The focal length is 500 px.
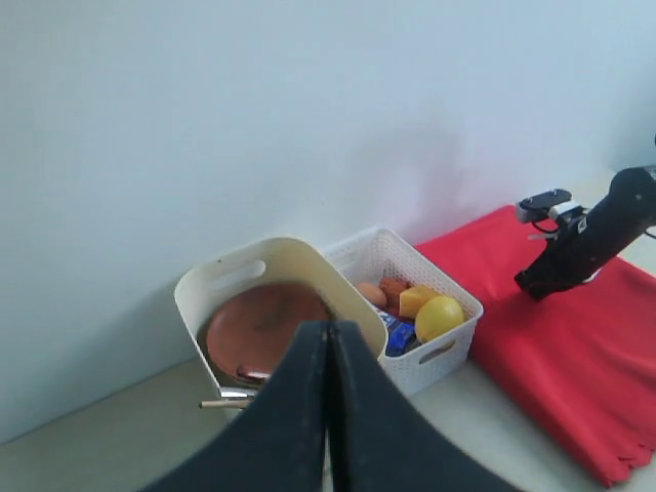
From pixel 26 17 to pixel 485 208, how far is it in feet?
2.35

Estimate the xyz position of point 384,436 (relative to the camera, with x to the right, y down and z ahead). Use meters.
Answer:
(0.008, 0.030, 0.071)

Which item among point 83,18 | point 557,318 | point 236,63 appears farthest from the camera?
point 557,318

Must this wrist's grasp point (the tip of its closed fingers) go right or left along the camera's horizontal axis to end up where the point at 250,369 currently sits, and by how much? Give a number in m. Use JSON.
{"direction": "left", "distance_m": 0.077}

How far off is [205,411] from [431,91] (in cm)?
50.4

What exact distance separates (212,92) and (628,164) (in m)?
0.93

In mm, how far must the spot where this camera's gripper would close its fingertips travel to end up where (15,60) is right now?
436

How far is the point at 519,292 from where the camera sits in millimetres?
743

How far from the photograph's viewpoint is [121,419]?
0.62 metres

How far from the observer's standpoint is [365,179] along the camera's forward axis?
27.67 inches

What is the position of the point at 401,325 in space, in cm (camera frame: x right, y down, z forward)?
(9.8, 13.3, 65.5)

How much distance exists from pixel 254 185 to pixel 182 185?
0.09 metres

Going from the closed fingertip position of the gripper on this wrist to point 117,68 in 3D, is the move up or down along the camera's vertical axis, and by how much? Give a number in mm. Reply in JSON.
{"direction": "up", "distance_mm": 175}

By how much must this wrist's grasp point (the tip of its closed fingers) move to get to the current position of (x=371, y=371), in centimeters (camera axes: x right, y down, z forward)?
(0.7, -0.5, -2.9)

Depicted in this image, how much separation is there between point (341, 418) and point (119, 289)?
0.56m

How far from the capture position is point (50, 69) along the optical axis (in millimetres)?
442

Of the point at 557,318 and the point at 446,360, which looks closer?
the point at 446,360

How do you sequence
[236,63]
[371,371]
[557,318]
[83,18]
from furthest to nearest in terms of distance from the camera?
[557,318] → [236,63] → [83,18] → [371,371]

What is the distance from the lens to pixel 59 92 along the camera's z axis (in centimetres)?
45.5

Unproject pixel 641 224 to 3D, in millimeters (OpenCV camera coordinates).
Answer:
(349, 2, 564)

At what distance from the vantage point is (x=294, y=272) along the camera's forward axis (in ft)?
2.25

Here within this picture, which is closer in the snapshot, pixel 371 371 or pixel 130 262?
pixel 371 371

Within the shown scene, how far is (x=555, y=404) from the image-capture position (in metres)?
0.57

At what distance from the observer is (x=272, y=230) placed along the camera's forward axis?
2.175 feet

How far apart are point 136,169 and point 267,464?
510mm

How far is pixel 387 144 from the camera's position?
0.69 metres
